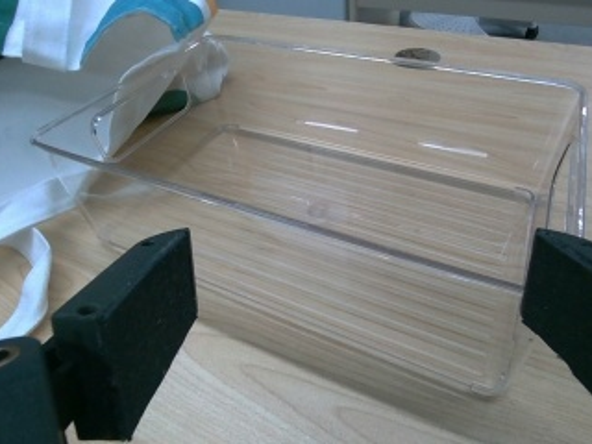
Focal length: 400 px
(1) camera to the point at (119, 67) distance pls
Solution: It's roughly 11.3 inches from the lens.
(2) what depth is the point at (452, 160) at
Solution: The camera is 11.6 inches from the point at (452, 160).
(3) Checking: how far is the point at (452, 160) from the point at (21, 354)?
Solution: They're about 11.4 inches apart.
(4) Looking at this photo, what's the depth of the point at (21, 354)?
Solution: It's roughly 2.4 inches from the lens.
